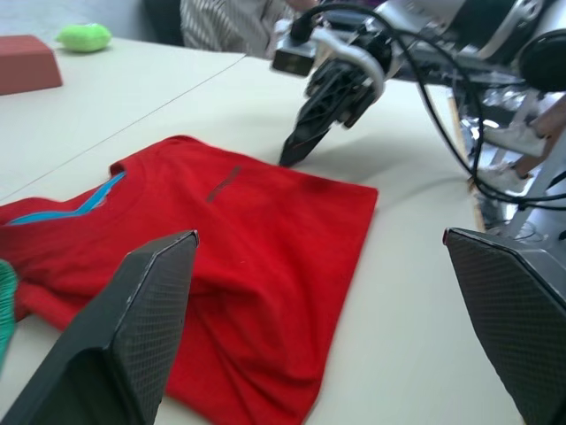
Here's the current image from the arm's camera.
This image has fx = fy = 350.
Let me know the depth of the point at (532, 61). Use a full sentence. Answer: From the viewpoint of this photo, the point at (532, 61) is 11.3 in away.
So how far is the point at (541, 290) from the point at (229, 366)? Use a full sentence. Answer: The vector from the point at (541, 290) to the point at (229, 366) has a length of 6.0 in.
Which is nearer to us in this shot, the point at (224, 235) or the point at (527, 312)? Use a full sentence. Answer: When the point at (224, 235) and the point at (527, 312) are compared by distance to the camera, the closer is the point at (527, 312).
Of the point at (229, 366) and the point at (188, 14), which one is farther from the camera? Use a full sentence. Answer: Of the point at (188, 14) and the point at (229, 366), the more remote from the camera is the point at (188, 14).
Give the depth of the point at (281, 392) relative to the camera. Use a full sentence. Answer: Relative to the camera, the point at (281, 392) sits at a depth of 6.7 in.
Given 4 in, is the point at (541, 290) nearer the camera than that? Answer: yes
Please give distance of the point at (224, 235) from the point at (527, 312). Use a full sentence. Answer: The actual distance between the point at (224, 235) and the point at (527, 312) is close to 7.8 in.
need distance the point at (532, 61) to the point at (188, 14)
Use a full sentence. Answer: The estimated distance from the point at (188, 14) to the point at (532, 61) is 34.7 in.
